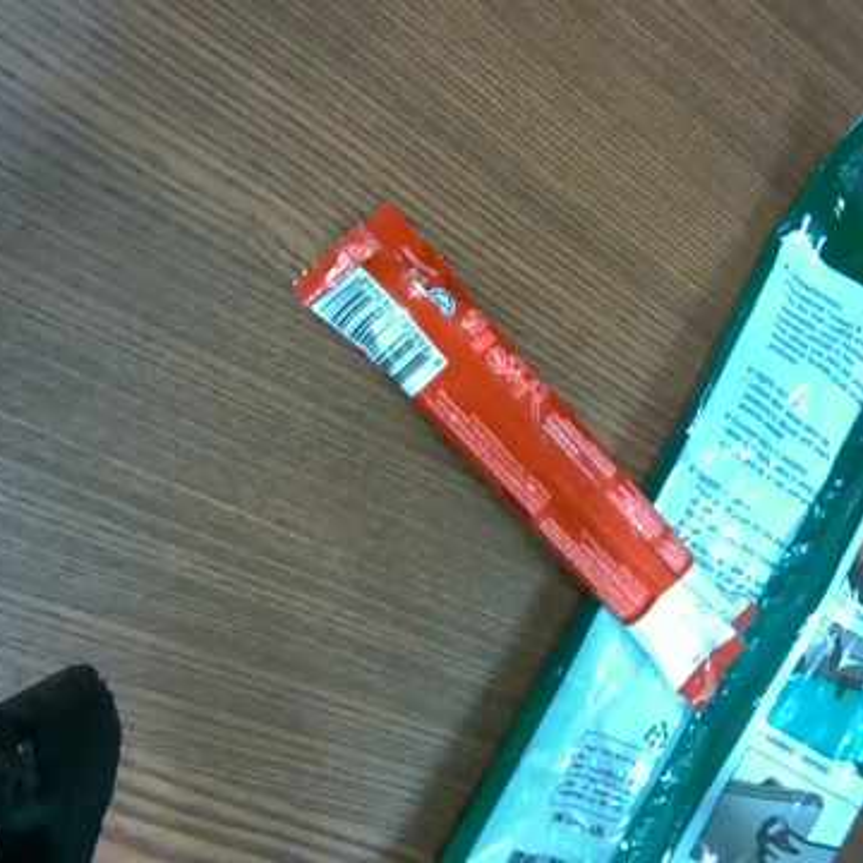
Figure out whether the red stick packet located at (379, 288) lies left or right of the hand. left
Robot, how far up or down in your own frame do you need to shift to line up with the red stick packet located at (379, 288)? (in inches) up by 0.8
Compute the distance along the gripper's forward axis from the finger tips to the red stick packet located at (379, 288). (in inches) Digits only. 4.7
